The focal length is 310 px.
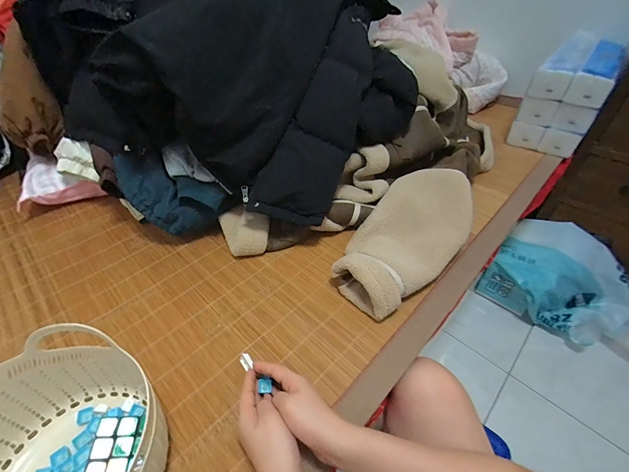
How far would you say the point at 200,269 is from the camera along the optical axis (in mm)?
621

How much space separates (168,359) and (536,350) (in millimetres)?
1089

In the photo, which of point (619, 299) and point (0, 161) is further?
point (619, 299)

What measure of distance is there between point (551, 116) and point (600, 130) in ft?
0.424

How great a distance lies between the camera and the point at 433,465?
1.067 feet

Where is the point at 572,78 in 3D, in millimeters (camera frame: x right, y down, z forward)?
(696, -427, 826)

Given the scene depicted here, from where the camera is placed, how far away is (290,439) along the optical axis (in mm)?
340

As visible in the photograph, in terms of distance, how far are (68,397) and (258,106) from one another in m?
0.545

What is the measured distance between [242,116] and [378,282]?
0.387 metres

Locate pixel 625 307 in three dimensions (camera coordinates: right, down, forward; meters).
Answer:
(1.042, 0.240, 1.025)

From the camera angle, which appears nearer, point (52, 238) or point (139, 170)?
point (139, 170)

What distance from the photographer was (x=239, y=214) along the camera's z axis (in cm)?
67.0

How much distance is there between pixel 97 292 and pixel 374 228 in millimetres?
557

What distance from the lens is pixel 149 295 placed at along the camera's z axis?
57.7cm

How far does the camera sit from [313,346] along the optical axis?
19.42 inches

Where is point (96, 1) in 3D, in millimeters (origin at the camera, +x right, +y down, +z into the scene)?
(-395, -425, 554)

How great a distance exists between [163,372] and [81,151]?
0.543 metres

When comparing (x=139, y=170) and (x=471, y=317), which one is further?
(x=471, y=317)

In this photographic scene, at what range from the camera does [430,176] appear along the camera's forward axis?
0.671m

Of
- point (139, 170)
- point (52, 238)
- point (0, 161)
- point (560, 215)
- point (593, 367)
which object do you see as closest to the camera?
point (139, 170)

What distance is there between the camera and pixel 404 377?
48.5 centimetres

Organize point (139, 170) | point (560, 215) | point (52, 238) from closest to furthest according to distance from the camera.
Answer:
point (139, 170), point (52, 238), point (560, 215)

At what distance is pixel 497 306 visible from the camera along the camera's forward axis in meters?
1.094
